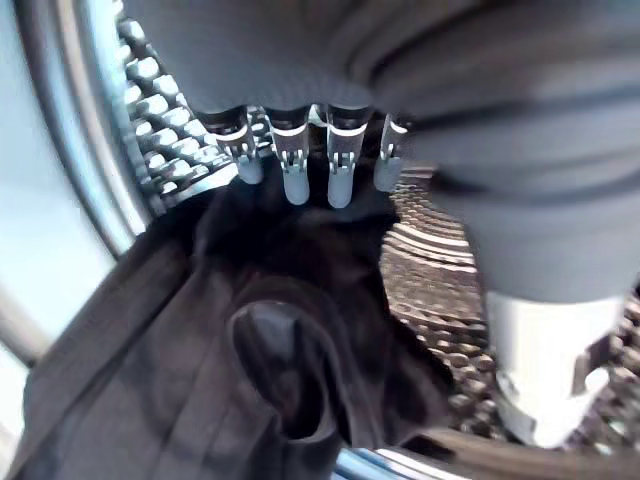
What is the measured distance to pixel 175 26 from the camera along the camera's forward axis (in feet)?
0.15

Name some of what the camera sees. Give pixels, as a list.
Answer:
- dark garment [251,339]
- drum [420,261]

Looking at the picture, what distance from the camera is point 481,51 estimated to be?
38 millimetres

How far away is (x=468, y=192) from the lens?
54 mm

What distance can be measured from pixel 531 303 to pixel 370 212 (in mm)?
70

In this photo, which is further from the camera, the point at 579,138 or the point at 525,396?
the point at 525,396

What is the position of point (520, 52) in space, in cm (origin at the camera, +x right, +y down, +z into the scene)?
(2.3, -2.5, 3.8)

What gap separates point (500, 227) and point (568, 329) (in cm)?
2.9

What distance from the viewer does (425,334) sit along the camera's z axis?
0.15 m

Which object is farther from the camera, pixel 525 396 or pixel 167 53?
pixel 525 396

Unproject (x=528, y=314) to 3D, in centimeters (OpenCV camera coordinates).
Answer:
(4.1, 1.2, 6.4)

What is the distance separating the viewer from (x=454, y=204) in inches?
2.22

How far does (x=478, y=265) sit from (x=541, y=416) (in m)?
0.05

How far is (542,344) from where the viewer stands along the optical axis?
0.07 meters

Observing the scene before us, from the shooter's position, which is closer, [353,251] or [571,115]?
[571,115]

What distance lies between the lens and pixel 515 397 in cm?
7.7

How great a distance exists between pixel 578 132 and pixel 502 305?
0.113 ft

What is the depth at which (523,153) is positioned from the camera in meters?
0.04
